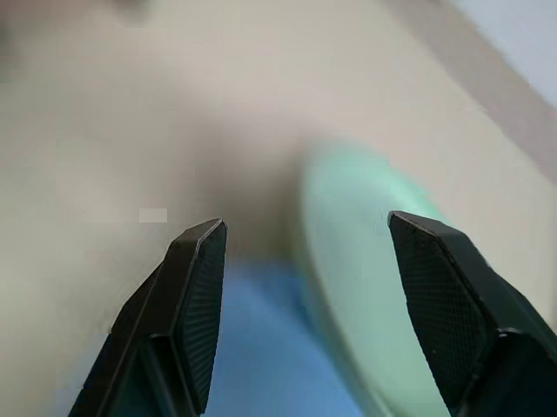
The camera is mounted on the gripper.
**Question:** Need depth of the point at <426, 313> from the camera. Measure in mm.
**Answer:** 79 mm

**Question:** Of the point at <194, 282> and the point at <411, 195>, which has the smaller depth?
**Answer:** the point at <194, 282>

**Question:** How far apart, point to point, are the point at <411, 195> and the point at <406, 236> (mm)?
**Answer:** 200 mm

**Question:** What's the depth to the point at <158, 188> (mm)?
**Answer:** 178 mm

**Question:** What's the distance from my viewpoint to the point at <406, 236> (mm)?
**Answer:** 92 mm

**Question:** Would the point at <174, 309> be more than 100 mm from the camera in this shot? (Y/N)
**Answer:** N

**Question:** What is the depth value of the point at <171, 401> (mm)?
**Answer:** 64 mm

